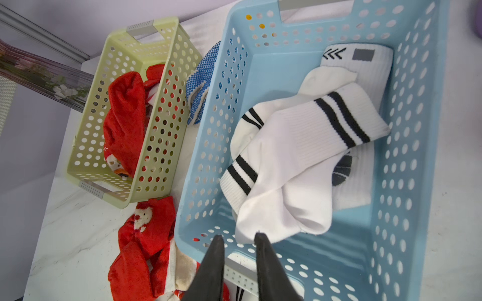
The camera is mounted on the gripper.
To be level with the blue basket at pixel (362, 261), the gripper must still advance 0.053 m.
The white sock at pixel (307, 133) sits 0.138 m from the gripper's fingertips.
With respect to the gripper tips, the lateral displacement of the blue basket is 0.137 m right.
To line up on the blue basket, the camera view shows the gripper should go down.
